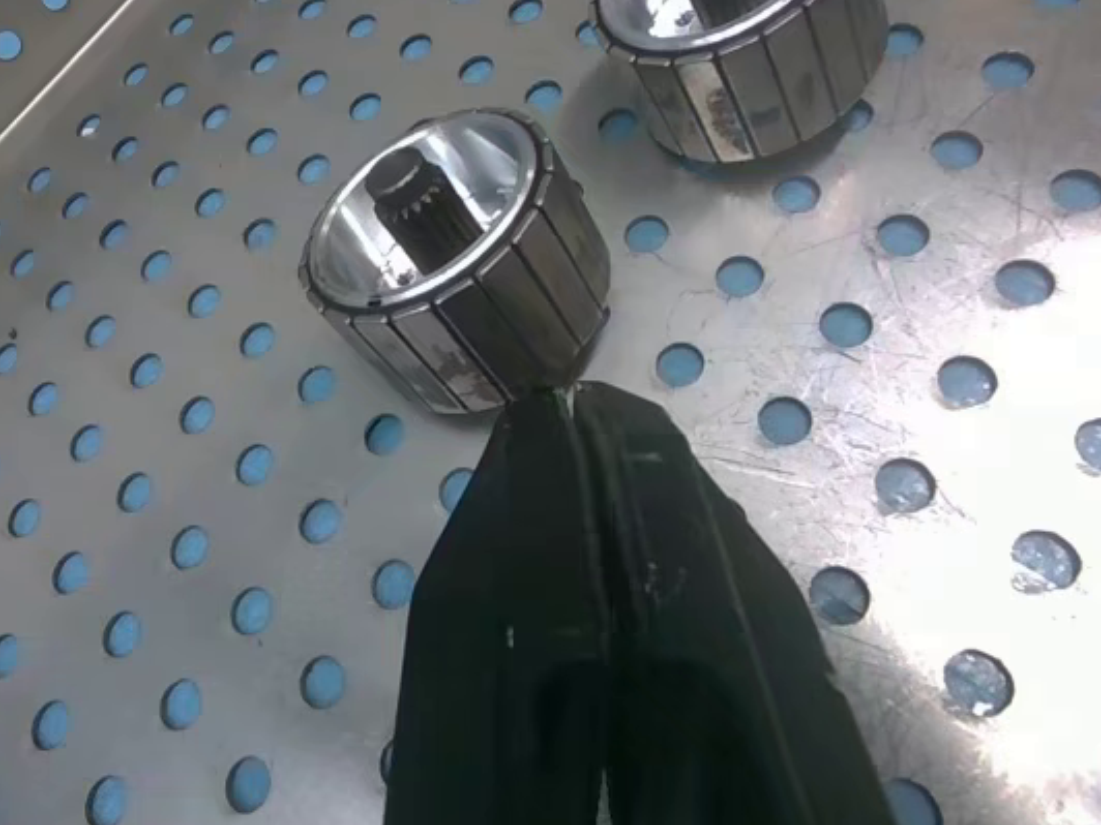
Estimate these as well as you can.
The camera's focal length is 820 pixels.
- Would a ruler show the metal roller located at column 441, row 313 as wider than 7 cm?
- No
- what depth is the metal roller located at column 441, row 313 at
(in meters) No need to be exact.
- 0.10 m
